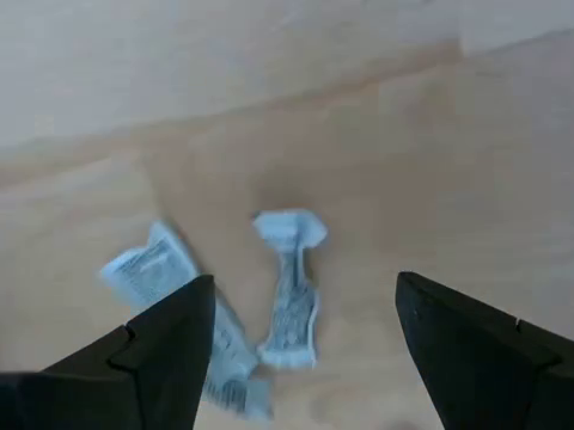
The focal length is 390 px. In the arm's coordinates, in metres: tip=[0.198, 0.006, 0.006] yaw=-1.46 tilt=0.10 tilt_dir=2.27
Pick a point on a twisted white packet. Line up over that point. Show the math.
Twisted white packet: at (288, 287)
Going straight down, the gripper lands at: (303, 264)
Offset right in the image ≈ -0.004 m
Offset up in the image ≈ -0.009 m
Image right, in the arm's axes = (cos(yaw), sin(yaw)) = (cos(-1.46), sin(-1.46)) = (0.111, -0.994)
Image up, in the arm's axes = (-sin(yaw), cos(yaw)) = (0.994, 0.111)
Move = offset right × image right + offset up × image up = -0.004 × (0.111, -0.994) + (-0.009) × (0.994, 0.111) = (-0.009, 0.003) m
Goal = tip + move = (0.198, 0.006) + (-0.009, 0.003) = (0.189, 0.009) m
Length of the move = √((-0.009)² + 0.003²) = 0.009 m
Lined up before moving (within 0.02 m)? 0.009 < 0.02, so yes
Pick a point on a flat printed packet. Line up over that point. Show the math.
Flat printed packet: at (159, 275)
Going straight down, the gripper lands at: (303, 264)
Offset right in the image ≈ -0.048 m
Offset up in the image ≈ -0.008 m
Image right, in the arm's axes = (cos(yaw), sin(yaw)) = (cos(-1.46), sin(-1.46)) = (0.111, -0.994)
Image up, in the arm's axes = (-sin(yaw), cos(yaw)) = (0.994, 0.111)
Move = offset right × image right + offset up × image up = -0.048 × (0.111, -0.994) + (-0.008) × (0.994, 0.111) = (-0.013, 0.047) m
Goal = tip + move = (0.198, 0.006) + (-0.013, 0.047) = (0.185, 0.053) m
Length of the move = √((-0.013)² + 0.047²) = 0.049 m
Lined up before moving (within 0.02 m)? 0.049 ≥ 0.02, so no
